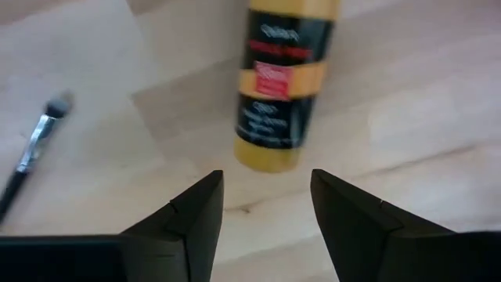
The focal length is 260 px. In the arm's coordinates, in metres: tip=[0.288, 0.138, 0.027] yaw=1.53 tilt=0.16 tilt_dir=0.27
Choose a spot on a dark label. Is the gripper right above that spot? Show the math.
Dark label: pixel (272, 125)
Going straight down, the gripper lands at: (272, 175)
Gap right in the image ≈ -0.001 m
Gap up in the image ≈ 0.025 m
Image right, in the arm's axes = (cos(yaw), sin(yaw)) = (cos(1.53), sin(1.53)) = (0.041, 0.999)
Image up, in the arm's axes = (-sin(yaw), cos(yaw)) = (-0.999, 0.041)
Move = gap right * image right + gap up * image up = -0.001 * (0.041, 0.999) + 0.025 * (-0.999, 0.041) = (-0.025, 0.000) m
New position = tip + move = (0.288, 0.138) + (-0.025, 0.000) = (0.263, 0.138) m
Distance to move = sqrt((-0.025)^2 + 0.000^2) = 0.025 m
Lined up (within 0.02 m)? 0.025 >= 0.02, so no
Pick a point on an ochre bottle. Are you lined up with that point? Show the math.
Ochre bottle: pixel (291, 23)
Going straight down, the gripper lands at: (272, 175)
Gap right in the image ≈ 0.004 m
Gap up in the image ≈ 0.062 m
Image right, in the arm's axes = (cos(yaw), sin(yaw)) = (cos(1.53), sin(1.53)) = (0.041, 0.999)
Image up, in the arm's axes = (-sin(yaw), cos(yaw)) = (-0.999, 0.041)
Move = gap right * image right + gap up * image up = 0.004 * (0.041, 0.999) + 0.062 * (-0.999, 0.041) = (-0.062, 0.007) m
New position = tip + move = (0.288, 0.138) + (-0.062, 0.007) = (0.226, 0.145) m
Distance to move = sqrt((-0.062)^2 + 0.007^2) = 0.062 m
Lined up (within 0.02 m)? 0.062 >= 0.02, so no
